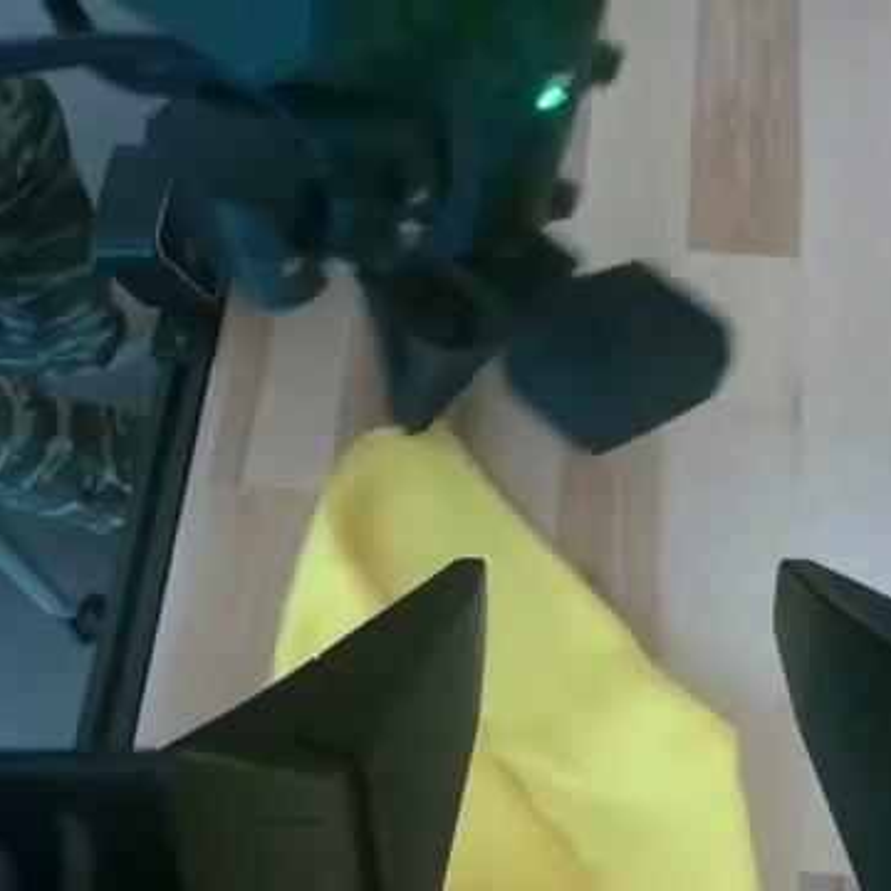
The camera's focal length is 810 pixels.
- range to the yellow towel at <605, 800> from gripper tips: 177 millimeters
